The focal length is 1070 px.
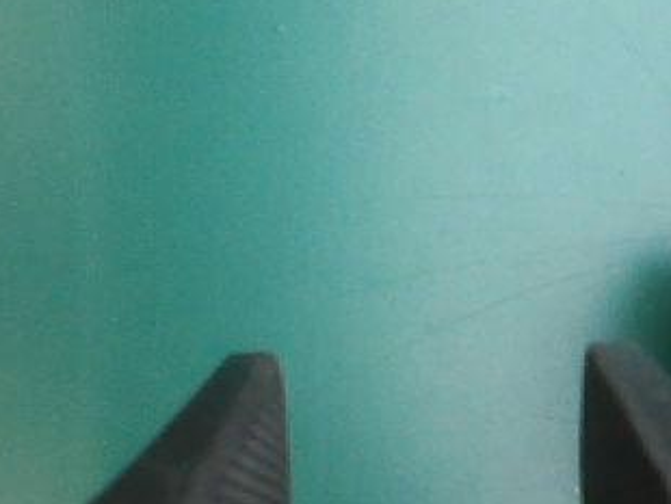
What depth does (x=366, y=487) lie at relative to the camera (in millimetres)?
375

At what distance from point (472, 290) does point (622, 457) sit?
28.9cm

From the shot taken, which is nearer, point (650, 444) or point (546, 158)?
point (650, 444)

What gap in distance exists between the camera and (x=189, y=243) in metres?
0.394

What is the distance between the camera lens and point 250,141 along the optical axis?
0.401m

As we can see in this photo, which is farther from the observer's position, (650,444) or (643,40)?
(643,40)

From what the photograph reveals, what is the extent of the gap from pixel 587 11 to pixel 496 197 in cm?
8.5

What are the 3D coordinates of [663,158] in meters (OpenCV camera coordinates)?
(0.124, -0.035, 0.395)

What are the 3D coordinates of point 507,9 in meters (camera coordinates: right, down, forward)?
(0.067, -0.095, 0.409)

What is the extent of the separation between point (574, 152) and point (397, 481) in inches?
5.34

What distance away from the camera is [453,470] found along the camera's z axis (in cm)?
37.5

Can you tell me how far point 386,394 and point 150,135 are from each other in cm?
12.9

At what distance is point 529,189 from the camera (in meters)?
0.394

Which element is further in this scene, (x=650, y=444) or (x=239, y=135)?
(x=239, y=135)

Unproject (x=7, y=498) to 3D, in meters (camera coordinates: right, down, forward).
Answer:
(-0.108, 0.081, 0.378)

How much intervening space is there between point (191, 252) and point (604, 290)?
150 mm

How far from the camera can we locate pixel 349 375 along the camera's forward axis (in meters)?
0.382

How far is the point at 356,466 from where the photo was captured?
376mm

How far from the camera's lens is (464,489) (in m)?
0.373

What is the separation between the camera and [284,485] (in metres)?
0.120

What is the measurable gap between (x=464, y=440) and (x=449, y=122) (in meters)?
0.116
